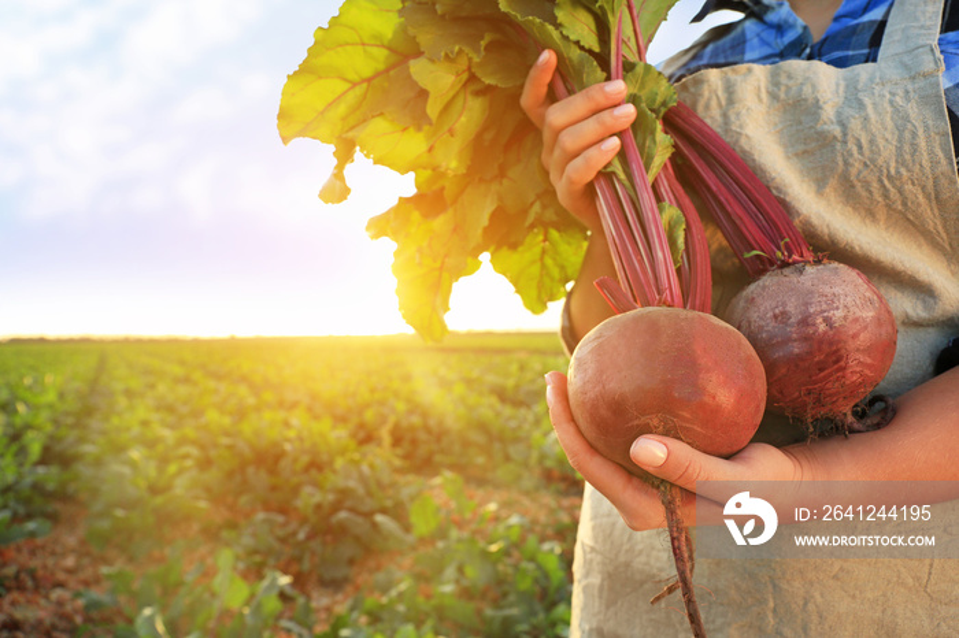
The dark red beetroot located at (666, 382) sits 37.7 cm from the camera.
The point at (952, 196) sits 42.6 cm from the camera.
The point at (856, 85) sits 45.6 cm from the camera.
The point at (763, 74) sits 48.8 cm from the camera.
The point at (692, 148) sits 47.9 cm from the camera.
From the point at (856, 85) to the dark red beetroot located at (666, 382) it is 25.5 cm.
